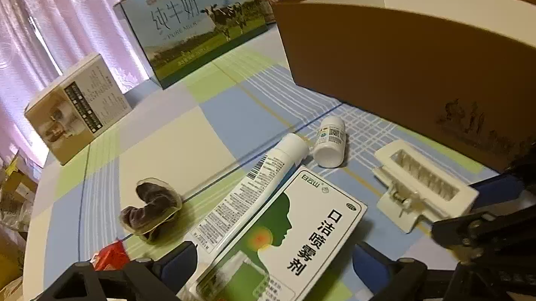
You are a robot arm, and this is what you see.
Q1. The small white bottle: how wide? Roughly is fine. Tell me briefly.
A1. I'd say 26 mm.

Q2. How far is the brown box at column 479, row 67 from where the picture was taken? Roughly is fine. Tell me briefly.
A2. The camera is 150 mm from the brown box at column 479, row 67.

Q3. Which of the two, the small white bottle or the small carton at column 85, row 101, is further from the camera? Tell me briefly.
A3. Looks like the small carton.

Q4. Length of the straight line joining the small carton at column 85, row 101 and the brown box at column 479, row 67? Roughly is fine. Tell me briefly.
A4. Around 551 mm, point to point.

